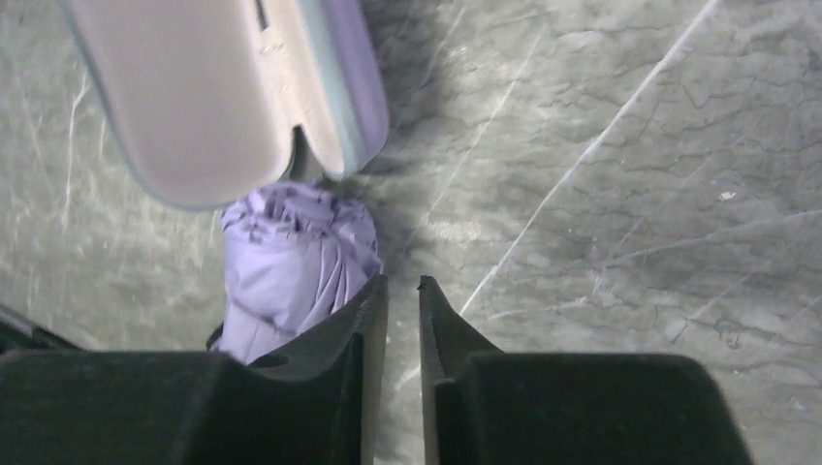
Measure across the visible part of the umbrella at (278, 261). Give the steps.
True span ≈ 7.2 cm
Edges: (226, 293), (367, 209)
Span in pixels = √((367 − 226)² + (293 − 209)²) = 164 px
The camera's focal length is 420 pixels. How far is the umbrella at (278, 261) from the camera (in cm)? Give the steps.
Distance = focal length × true span / span in pixels = 420 × 7.2 / 164 = 18.4 cm
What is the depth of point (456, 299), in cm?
20.8
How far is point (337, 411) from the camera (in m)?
0.066
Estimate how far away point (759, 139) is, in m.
0.144
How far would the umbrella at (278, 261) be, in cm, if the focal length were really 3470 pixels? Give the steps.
Distance = focal length × true span / span in pixels = 3470 × 7.2 / 164 = 152.3 cm
